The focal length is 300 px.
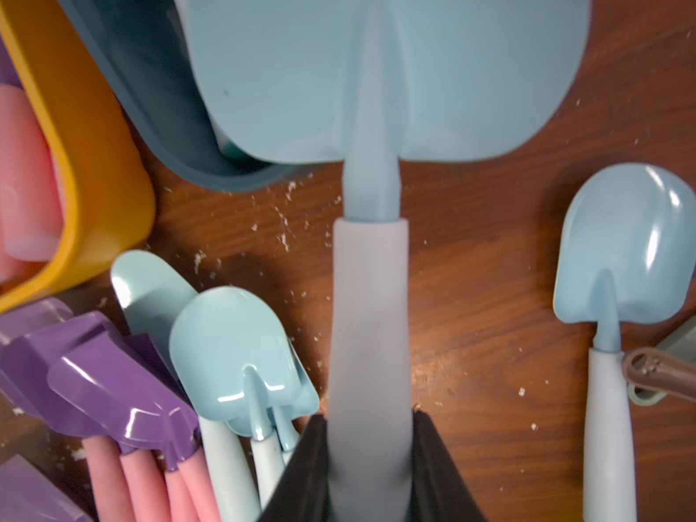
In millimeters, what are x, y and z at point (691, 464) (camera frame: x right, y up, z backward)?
(223, -124, -189)

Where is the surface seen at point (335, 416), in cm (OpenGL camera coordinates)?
(-0.3, -3.8, -7.7)

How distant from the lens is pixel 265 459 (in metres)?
0.199

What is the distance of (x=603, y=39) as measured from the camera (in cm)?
18.2

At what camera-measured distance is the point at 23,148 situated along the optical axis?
0.185 metres

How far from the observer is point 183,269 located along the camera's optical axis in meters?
0.223

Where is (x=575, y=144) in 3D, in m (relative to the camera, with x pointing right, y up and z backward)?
(0.145, 0.069, -0.187)

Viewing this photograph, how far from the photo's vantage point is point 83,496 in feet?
0.808

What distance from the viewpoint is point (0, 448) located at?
0.819 feet

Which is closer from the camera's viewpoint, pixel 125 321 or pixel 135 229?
pixel 135 229

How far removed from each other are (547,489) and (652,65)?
262 mm

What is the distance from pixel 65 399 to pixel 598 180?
0.370 m

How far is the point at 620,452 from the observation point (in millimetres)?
172

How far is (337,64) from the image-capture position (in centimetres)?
7.6

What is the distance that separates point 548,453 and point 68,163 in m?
0.323

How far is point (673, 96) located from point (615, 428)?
0.625 feet

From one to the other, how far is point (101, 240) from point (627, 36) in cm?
33.4

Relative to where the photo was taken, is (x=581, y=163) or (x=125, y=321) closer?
(x=581, y=163)

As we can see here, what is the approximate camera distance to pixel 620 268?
0.599 ft

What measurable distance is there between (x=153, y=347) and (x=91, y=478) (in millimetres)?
114
